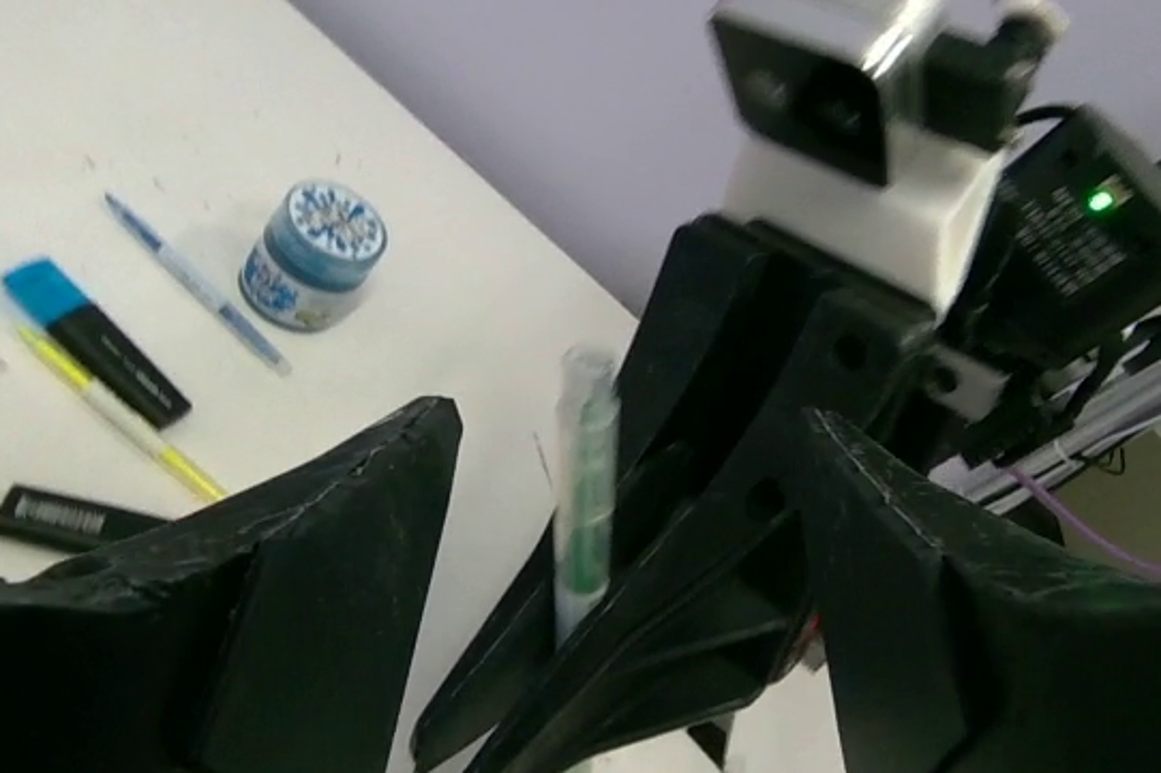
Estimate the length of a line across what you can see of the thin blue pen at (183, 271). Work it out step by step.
Physical size ≈ 14.4 cm
Opposite edges: (106, 199), (289, 371)
Apparent size = √((289 - 106)² + (371 - 199)²) = 251 px
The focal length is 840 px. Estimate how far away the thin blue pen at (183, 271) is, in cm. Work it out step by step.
Depth = focal length × physical size / apparent size = 840 × 14.4 / 251 = 48.2 cm
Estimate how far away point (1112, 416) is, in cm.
71.0
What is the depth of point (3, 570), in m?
0.343
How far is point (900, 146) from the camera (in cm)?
17.2
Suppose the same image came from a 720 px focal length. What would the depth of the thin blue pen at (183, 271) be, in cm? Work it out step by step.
Depth = focal length × physical size / apparent size = 720 × 14.4 / 251 = 41.3 cm
